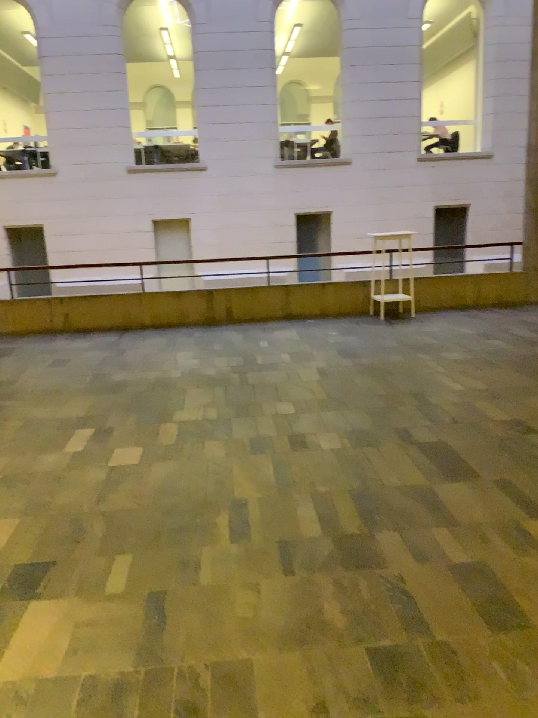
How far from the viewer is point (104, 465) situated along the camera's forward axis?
375 centimetres

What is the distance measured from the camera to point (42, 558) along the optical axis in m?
2.74

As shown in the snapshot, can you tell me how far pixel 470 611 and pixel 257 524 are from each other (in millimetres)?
1089

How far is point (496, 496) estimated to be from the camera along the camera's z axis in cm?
314

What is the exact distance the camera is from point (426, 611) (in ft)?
7.40

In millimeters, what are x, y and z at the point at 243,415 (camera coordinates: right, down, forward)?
(-185, 492, 4590)

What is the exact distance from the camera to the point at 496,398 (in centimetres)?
477

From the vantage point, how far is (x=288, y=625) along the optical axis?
222 centimetres

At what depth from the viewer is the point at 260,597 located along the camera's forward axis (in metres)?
2.39

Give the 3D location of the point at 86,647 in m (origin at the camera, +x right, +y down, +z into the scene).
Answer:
(-0.65, 1.07, 2.14)

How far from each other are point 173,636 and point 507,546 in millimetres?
1504

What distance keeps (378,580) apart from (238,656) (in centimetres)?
69

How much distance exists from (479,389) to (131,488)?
3.03 meters

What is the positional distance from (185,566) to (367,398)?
102 inches

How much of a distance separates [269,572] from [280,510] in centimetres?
55

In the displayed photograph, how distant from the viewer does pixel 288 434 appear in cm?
416

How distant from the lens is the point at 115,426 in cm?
445

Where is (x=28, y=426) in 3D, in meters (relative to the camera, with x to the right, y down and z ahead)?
(-1.81, 0.57, 4.50)
